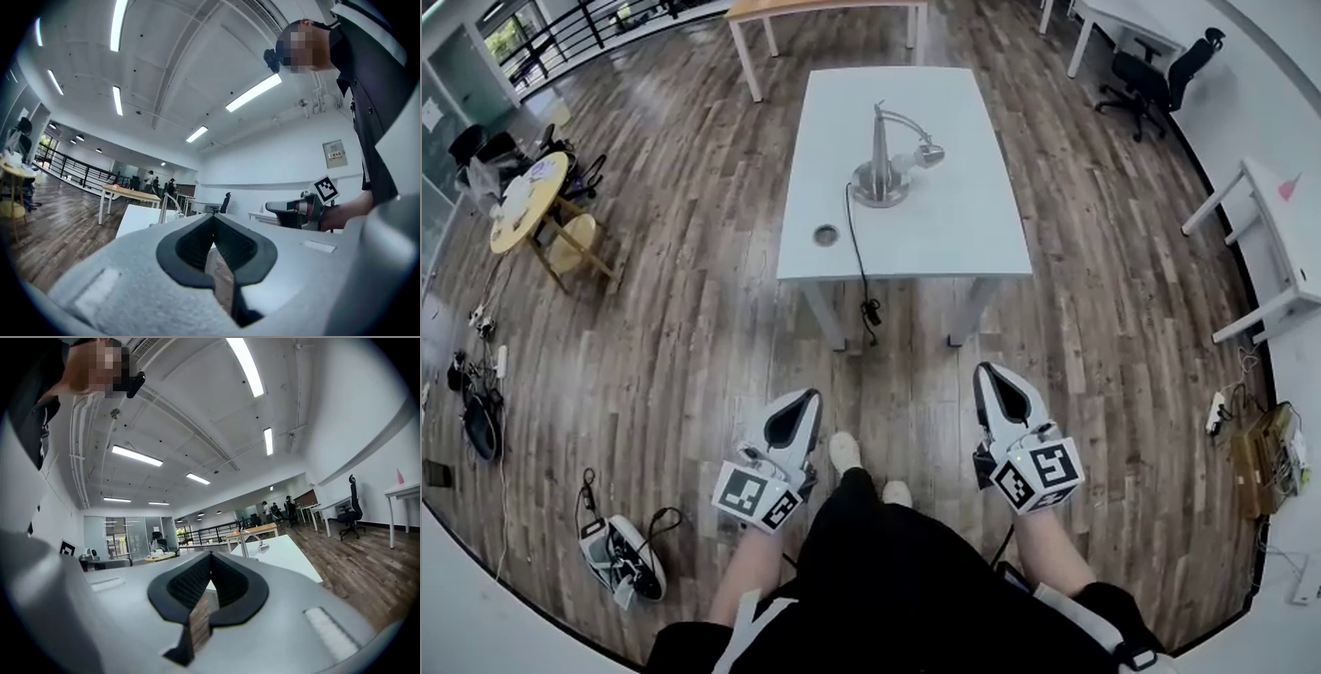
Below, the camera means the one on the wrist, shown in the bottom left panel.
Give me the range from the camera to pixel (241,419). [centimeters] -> 206.5 cm
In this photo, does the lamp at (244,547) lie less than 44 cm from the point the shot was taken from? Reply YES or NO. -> NO
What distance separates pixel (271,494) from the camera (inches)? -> 197.9 in
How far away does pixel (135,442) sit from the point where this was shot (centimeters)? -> 211.7 cm
